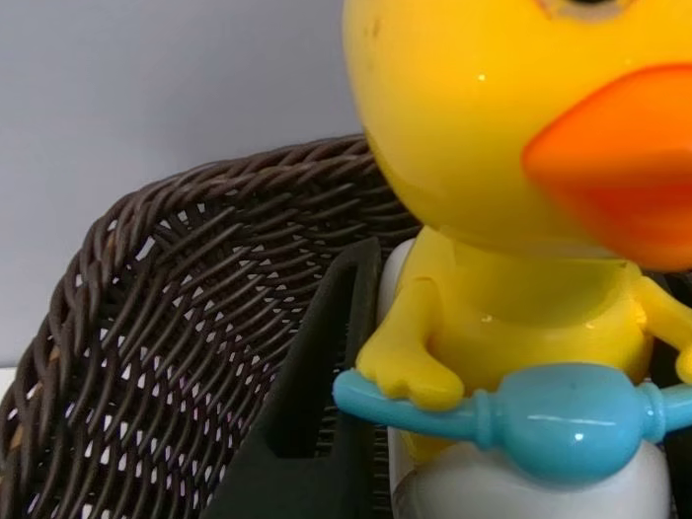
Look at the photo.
- How far away from the viewer does the surface at (111,25) sit? I need it in m. Answer in JSON.
- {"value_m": 0.187}
- The surface at (284,234) or the surface at (539,337), farther from camera? Answer in JSON.
- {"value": "surface at (284,234)"}
- What's the depth of the surface at (163,394) in this frame? I need it in m. Answer in JSON.
- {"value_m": 0.202}
- How far is it from the surface at (171,254) over to the surface at (82,201)? I need it in m. Answer in JSON.
- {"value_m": 0.058}
- How far is the surface at (82,201) from me, looking through this camera? I need it in m. Answer in JSON.
- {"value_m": 0.247}
- What's the depth to the surface at (94,322)? I need it in m. Answer in JSON.
- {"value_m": 0.189}
- What distance is the surface at (171,254) from the camera at? I need it in m. Answer in JSON.
- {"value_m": 0.209}
